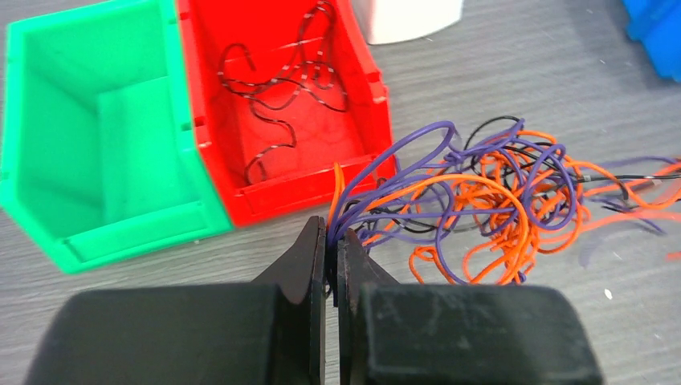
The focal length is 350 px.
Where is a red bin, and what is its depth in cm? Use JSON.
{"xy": [249, 30], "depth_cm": 29.6}
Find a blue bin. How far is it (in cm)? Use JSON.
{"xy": [654, 28], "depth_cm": 29.1}
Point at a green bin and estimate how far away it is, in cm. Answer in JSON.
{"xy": [109, 196], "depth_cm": 28.4}
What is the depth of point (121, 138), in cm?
30.3
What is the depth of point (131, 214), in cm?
27.9
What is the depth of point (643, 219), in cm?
26.0
